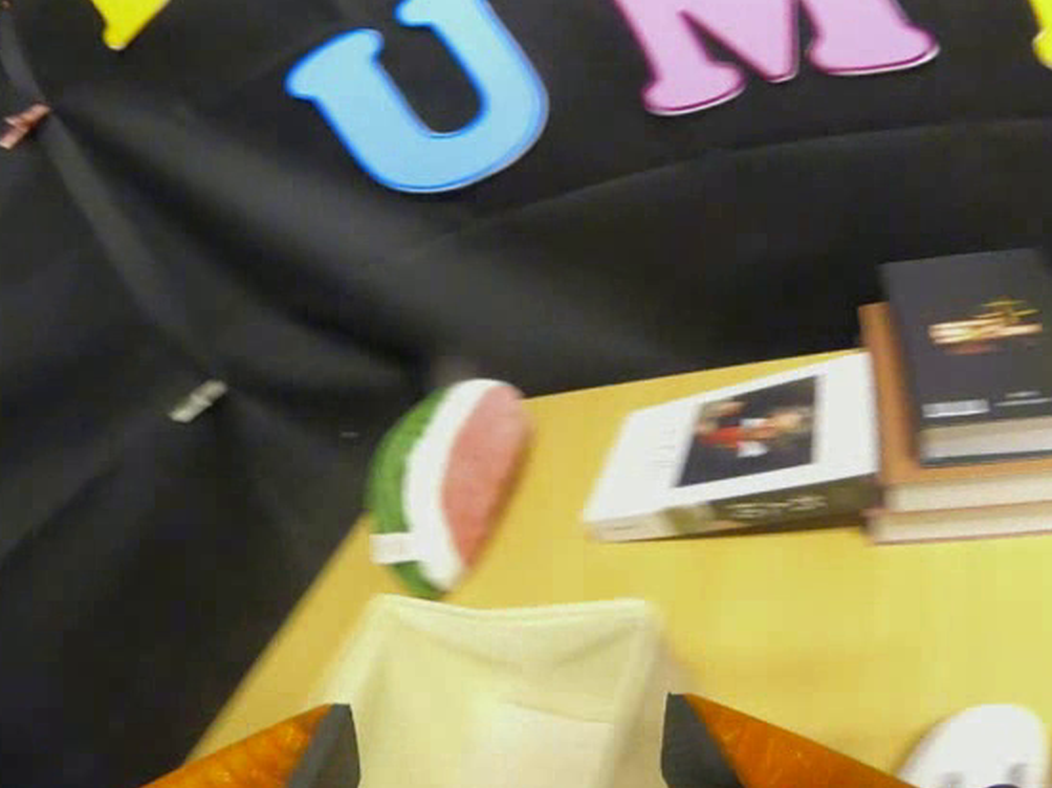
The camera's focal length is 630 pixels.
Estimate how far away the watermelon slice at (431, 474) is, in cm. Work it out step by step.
Physical span: about 14.4 cm
Edges: (379, 448), (502, 510)
Span in the image = sqrt((502 - 379)^2 + (510 - 448)^2) = 138 px
Depth = focal length * physical span / span in the image = 630 * 14.4 / 138 = 65.7 cm
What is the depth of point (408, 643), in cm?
37.2
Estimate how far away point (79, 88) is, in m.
0.69
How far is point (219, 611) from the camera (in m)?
0.93
